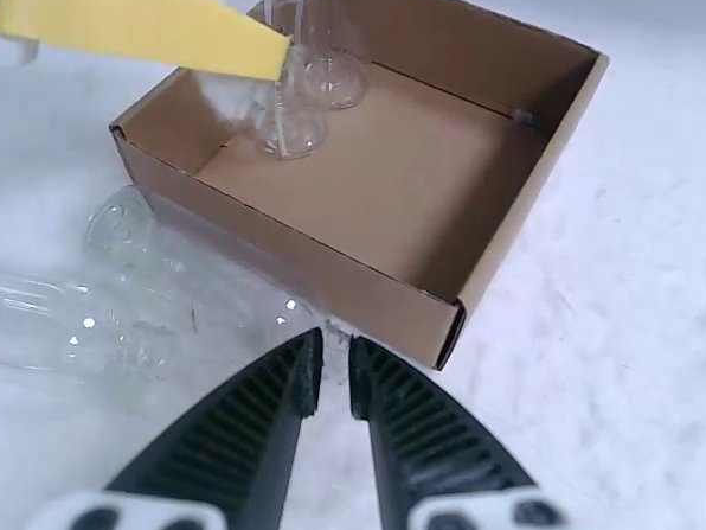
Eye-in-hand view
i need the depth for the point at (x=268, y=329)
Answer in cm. 22.4 centimetres
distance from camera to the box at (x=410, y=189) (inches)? 10.6 inches
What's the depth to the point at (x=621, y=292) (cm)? 24.0 centimetres
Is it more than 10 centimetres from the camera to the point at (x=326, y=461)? yes
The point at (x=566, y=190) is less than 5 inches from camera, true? no
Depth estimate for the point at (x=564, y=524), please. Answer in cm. 7.1 centimetres
